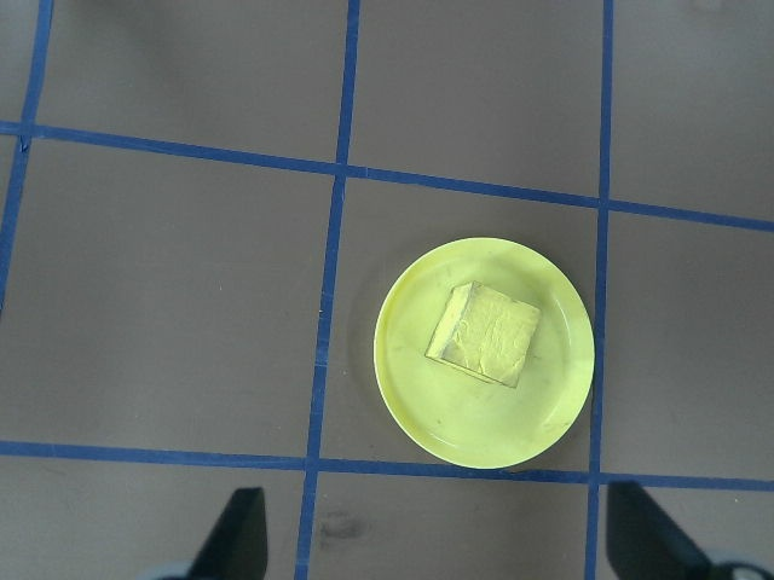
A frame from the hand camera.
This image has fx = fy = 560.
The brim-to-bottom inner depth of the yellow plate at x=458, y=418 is 1.3 cm.
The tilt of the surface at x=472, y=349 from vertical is 89°.
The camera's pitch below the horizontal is 79°.
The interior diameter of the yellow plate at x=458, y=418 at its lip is 17.4 cm.
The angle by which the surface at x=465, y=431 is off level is 5°.
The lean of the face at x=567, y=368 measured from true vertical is 68°.
